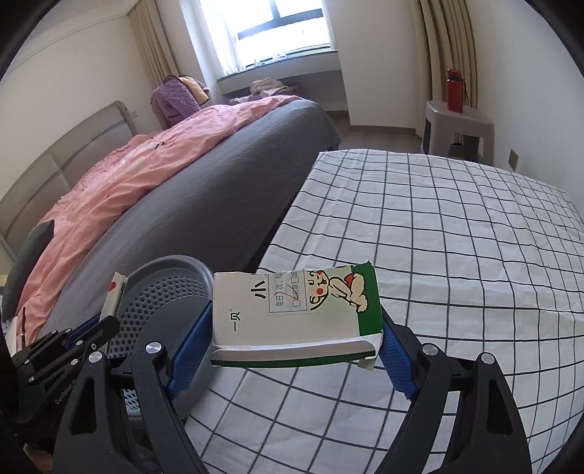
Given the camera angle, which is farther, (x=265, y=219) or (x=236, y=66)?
(x=236, y=66)

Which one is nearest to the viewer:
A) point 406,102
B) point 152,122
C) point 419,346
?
point 419,346

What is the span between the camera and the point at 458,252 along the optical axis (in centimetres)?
23.0

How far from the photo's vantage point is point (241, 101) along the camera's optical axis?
6.282ft

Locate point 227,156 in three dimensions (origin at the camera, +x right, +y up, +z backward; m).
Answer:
(-0.180, 0.243, -0.571)

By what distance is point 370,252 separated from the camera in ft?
0.883

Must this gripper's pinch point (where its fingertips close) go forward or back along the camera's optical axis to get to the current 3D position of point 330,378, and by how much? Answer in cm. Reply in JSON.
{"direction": "forward", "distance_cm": 4.8}

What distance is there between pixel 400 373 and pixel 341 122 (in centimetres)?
231.2

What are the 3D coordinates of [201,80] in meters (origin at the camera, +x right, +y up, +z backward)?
(-0.997, 1.808, -1.829)

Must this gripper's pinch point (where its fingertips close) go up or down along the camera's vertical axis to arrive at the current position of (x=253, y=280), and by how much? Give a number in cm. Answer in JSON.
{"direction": "up", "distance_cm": 1.9}

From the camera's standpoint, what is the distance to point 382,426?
13.3 cm

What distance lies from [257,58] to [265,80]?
66.3 centimetres

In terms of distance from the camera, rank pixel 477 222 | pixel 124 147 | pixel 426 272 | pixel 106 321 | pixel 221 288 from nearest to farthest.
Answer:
1. pixel 221 288
2. pixel 106 321
3. pixel 426 272
4. pixel 477 222
5. pixel 124 147

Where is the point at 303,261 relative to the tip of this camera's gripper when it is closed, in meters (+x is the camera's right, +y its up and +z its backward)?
(0.013, 0.015, -0.147)

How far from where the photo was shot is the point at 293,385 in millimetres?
179

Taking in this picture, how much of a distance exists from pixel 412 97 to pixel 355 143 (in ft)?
2.116

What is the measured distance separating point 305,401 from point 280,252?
18.1cm

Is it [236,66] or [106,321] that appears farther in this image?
[236,66]

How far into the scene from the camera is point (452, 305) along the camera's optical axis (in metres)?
0.190

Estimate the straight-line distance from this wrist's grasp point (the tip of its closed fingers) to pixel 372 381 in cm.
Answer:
11.9

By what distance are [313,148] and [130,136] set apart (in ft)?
6.815

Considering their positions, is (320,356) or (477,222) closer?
(320,356)

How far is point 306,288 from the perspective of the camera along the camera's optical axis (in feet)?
0.335

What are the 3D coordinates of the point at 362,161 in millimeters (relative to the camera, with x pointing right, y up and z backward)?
(148, 174, -434)

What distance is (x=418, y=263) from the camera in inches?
9.44

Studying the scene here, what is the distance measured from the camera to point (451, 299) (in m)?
0.193

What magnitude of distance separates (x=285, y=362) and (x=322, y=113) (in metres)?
1.116
